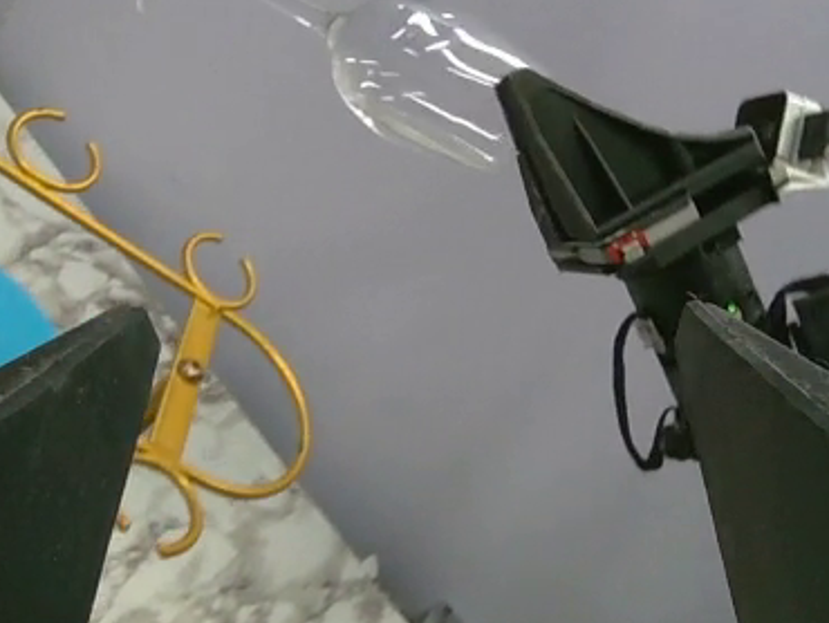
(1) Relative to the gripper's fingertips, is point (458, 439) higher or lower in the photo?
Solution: Lower.
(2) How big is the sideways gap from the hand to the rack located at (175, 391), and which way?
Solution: Left 8.6 cm.
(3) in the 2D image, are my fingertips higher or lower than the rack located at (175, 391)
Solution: Higher.
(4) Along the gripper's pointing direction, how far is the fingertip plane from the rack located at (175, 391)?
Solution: 6.1 cm.
